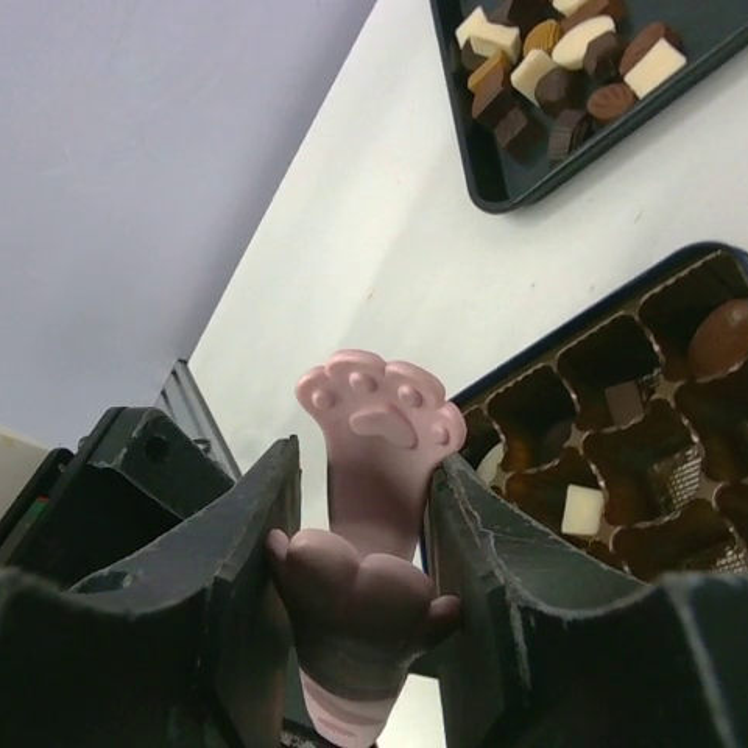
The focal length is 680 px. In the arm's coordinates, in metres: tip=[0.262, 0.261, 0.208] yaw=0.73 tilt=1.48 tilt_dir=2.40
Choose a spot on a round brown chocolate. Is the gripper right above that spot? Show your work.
Round brown chocolate: pixel (723, 342)
Where the gripper would land: (746, 591)
Gap right in the image ≈ 0.029 m, after correcting for the viewing angle (in raw pixels, the point is left of the landing spot)
Gap up in the image ≈ 0.092 m
Image right, in the arm's axes = (cos(yaw), sin(yaw)) = (cos(0.73), sin(0.73)) = (0.745, 0.667)
Image up, in the arm's axes = (-sin(yaw), cos(yaw)) = (-0.667, 0.745)
Move = gap right * image right + gap up * image up = 0.029 * (0.745, 0.667) + 0.092 * (-0.667, 0.745) = (-0.040, 0.088) m
New position = tip + move = (0.262, 0.261) + (-0.040, 0.088) = (0.222, 0.349) m
Distance to move = sqrt((-0.040)^2 + 0.088^2) = 0.097 m
Lined up (within 0.02 m)? 0.097 >= 0.02, so no
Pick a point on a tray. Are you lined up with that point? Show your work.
Tray: pixel (502, 178)
Where the gripper would land: (746, 591)
Gap right in the image ≈ -0.075 m
Gap up in the image ≈ 0.285 m
Image right, in the arm's axes = (cos(yaw), sin(yaw)) = (cos(0.73), sin(0.73)) = (0.745, 0.667)
Image up, in the arm's axes = (-sin(yaw), cos(yaw)) = (-0.667, 0.745)
Move = gap right * image right + gap up * image up = -0.075 * (0.745, 0.667) + 0.285 * (-0.667, 0.745) = (-0.246, 0.162) m
New position = tip + move = (0.262, 0.261) + (-0.246, 0.162) = (0.016, 0.423) m
Distance to move = sqrt((-0.246)^2 + 0.162^2) = 0.295 m
Lined up (within 0.02 m)? 0.295 >= 0.02, so no
